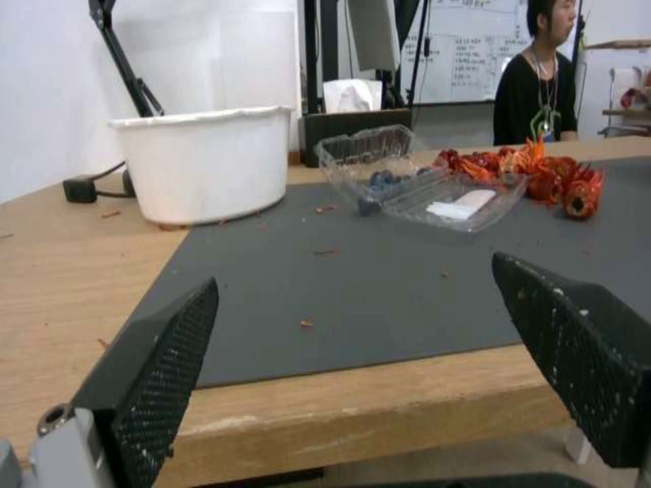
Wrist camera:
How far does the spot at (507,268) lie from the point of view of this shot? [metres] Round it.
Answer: Around 0.11 m.
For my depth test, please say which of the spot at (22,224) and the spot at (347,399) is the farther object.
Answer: The spot at (22,224).
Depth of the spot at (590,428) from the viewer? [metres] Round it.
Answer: Around 0.08 m.
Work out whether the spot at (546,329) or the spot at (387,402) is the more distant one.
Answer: The spot at (387,402).
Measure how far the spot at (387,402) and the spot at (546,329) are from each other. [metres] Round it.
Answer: Around 0.08 m.
